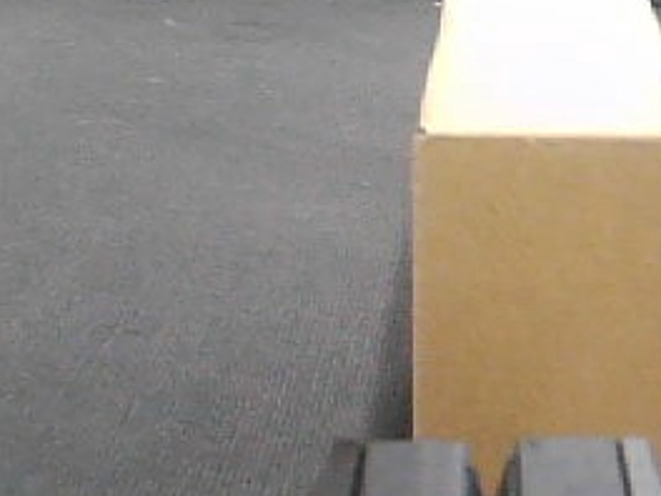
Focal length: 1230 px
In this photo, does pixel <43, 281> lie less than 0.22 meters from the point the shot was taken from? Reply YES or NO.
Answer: NO
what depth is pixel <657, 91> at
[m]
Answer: about 0.241 meters
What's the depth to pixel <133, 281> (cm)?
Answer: about 49.4 centimeters
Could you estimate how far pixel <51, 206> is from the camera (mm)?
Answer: about 555 millimeters
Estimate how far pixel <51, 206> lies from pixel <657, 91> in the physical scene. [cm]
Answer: about 36.4 centimeters
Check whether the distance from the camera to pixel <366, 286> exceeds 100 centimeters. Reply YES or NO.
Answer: NO
